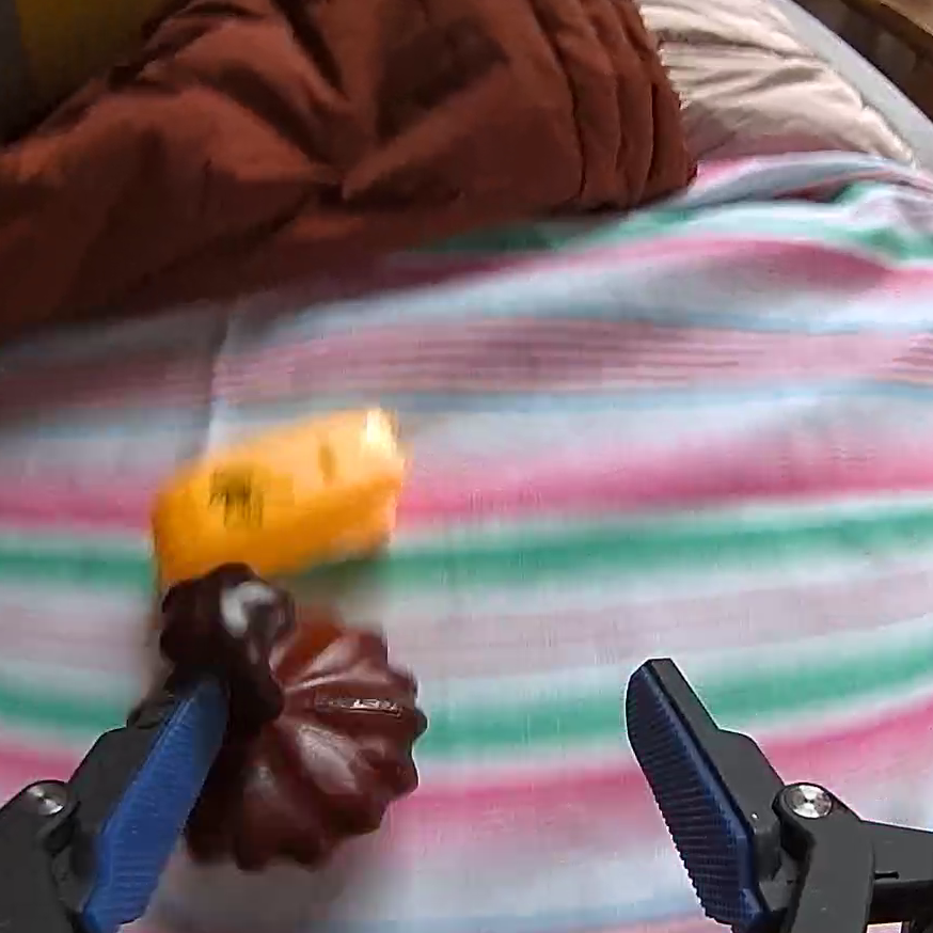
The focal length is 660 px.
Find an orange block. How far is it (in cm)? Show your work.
Position in the image: (278, 495)
Edge pixels: (150, 532), (407, 471)
Size in the image = √((407 - 150)² + (532 - 471)²) = 264 px
True size ≈ 6.8 cm
Depth = focal length · true size / size in the image = 660 · 6.8 / 264 = 17.0 cm
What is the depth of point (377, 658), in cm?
13.4
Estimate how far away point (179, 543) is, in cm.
15.5
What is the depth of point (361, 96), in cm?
22.1
